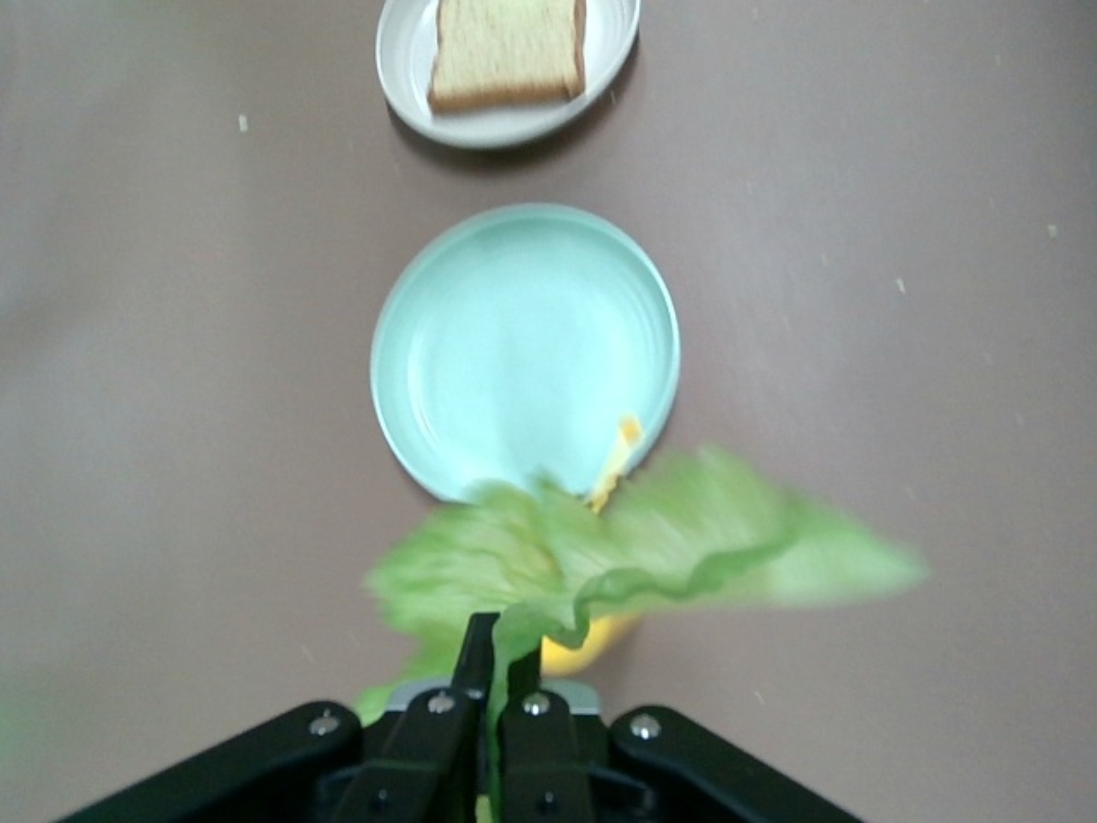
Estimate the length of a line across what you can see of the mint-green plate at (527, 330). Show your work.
Real size ≈ 19.8 cm
Edge pixels: (372, 359), (677, 341)
Apparent size = √((677 - 372)² + (359 - 341)²) = 306 px
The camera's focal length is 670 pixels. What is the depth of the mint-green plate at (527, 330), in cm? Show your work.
Distance from the camera = focal length × real size / apparent size = 670 × 19.8 / 306 = 43.4 cm
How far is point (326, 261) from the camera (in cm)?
49.4
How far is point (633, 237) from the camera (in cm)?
44.0
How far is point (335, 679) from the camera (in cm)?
42.2
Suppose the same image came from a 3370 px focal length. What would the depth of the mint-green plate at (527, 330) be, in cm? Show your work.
Distance from the camera = focal length × real size / apparent size = 3370 × 19.8 / 306 = 218.1 cm
